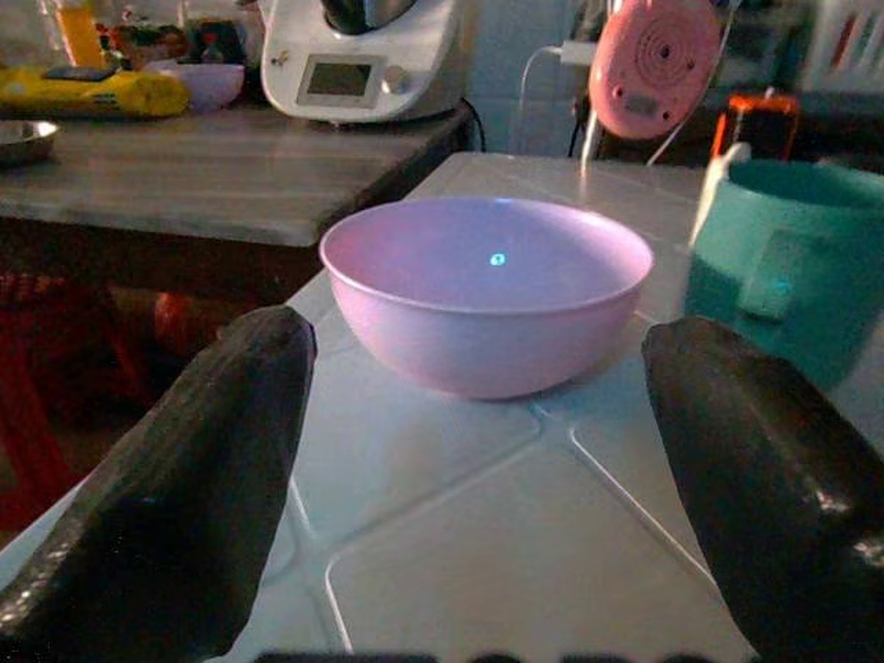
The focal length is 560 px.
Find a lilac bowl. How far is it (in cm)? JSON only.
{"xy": [485, 290], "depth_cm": 30.3}
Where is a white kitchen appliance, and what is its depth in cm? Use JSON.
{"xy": [362, 57], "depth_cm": 81.2}
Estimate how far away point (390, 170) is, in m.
0.629
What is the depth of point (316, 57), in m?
0.835
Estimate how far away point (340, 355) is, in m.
0.270
